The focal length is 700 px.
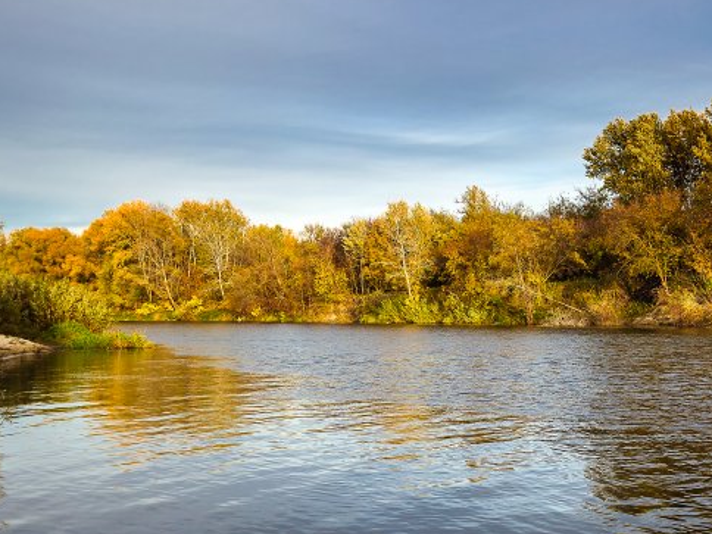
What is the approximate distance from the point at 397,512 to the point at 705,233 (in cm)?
6335

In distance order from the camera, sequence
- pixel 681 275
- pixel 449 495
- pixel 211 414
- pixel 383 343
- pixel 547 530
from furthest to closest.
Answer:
pixel 681 275 → pixel 383 343 → pixel 211 414 → pixel 449 495 → pixel 547 530

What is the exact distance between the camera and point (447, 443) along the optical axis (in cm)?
1773

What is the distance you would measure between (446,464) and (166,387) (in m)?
18.0

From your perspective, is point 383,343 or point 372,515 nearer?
point 372,515

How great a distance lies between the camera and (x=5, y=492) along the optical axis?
14355 millimetres

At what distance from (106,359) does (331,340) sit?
20.9 meters

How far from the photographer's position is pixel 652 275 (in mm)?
72125

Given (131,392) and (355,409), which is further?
(131,392)

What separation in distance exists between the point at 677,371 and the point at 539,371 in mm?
6209

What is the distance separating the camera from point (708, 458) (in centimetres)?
1489

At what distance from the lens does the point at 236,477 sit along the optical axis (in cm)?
1485

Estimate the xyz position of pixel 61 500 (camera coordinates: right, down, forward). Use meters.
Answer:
(-5.55, 4.46, 13.58)

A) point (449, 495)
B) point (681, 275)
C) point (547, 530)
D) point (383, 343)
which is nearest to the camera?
point (547, 530)

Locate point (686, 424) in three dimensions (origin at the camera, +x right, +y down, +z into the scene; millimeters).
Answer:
(9285, 4427, 18643)

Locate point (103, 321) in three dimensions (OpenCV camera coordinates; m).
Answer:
(-20.05, 4.48, 57.86)

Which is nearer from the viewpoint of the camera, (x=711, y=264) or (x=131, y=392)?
(x=131, y=392)

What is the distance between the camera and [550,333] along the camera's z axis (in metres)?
60.6

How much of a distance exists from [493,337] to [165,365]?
28.0 meters

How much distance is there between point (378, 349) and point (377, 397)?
2310 centimetres

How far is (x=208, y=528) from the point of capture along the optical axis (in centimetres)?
1160

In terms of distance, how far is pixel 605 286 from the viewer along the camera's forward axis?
74.6 m

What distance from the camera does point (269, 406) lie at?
80.8 feet
